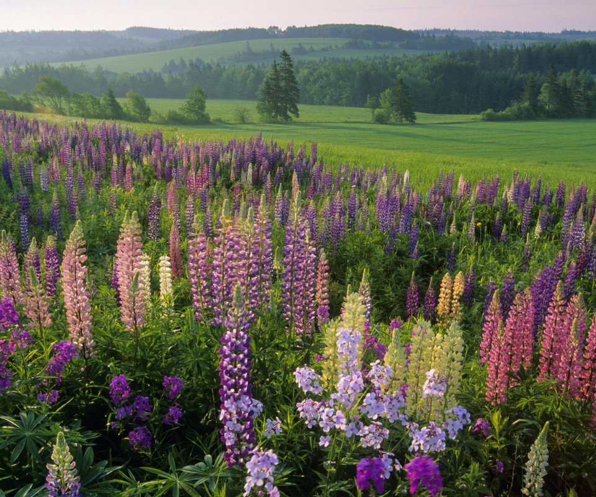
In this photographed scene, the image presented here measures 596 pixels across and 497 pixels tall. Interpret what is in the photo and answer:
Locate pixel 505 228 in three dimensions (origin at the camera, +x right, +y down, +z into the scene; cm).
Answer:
(450, -44, 1040)

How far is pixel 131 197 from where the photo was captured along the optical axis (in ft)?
38.4

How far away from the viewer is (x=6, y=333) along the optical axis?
4.07 m

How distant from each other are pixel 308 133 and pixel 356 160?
2224 cm

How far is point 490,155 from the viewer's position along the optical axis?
32.0 m

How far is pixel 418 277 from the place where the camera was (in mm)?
9195

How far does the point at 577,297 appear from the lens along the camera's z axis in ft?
14.1

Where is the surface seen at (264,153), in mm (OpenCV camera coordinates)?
(-1155, -3293, 16656)

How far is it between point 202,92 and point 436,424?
58.6 metres

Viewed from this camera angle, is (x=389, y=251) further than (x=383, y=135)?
No

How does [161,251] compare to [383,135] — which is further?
[383,135]

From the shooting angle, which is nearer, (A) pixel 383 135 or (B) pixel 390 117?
(A) pixel 383 135

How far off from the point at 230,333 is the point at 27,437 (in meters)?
1.54

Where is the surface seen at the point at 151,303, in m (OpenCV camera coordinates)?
(-1.59, 0.60, 5.20)

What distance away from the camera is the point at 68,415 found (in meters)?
3.92

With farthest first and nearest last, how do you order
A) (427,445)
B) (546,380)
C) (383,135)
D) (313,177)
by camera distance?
(383,135), (313,177), (546,380), (427,445)

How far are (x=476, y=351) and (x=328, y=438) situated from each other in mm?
3695

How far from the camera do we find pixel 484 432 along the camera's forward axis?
3850mm

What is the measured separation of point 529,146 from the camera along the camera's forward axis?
3753 centimetres

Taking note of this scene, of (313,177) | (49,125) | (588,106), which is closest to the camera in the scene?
(313,177)

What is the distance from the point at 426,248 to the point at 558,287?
17.9 feet

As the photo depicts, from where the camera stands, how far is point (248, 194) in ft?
37.1

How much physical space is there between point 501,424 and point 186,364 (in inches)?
107
